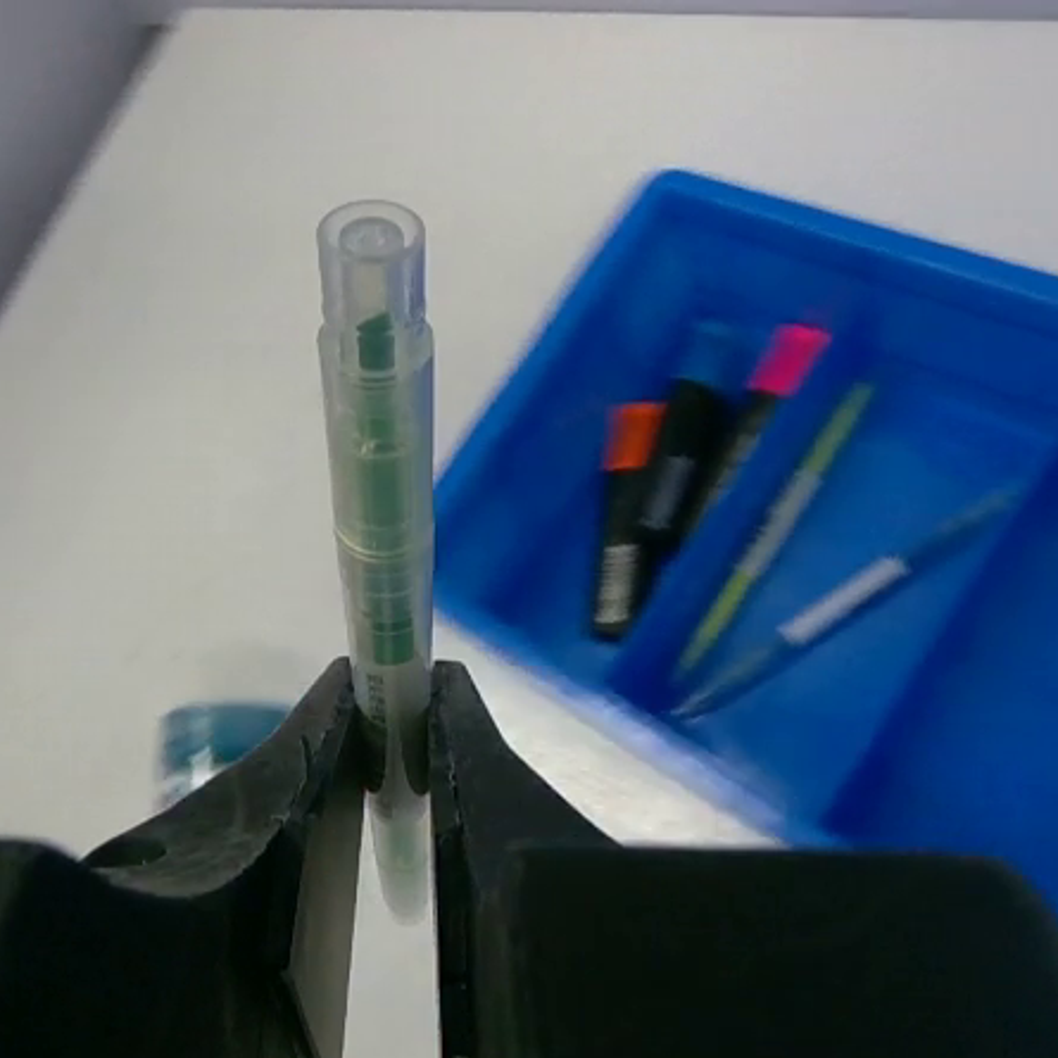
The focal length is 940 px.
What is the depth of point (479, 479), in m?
0.36
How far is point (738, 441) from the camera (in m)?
0.38
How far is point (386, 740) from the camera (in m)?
0.13
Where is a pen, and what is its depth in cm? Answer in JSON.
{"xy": [885, 571], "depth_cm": 34.7}
